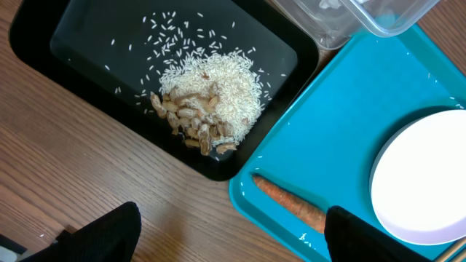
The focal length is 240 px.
Would a person facing the camera need to reach to their right to get the teal tray near column 390, row 81?
1) yes 2) no
Answer: 2
Is a leftward sweep from the image centre the one that risks meeting the white bowl near column 418, row 175?
1) no 2) yes
Answer: 1
If you ran np.flipud on the photo, which side would the carrot appear on, right or left?
1) right 2) left
Answer: 1
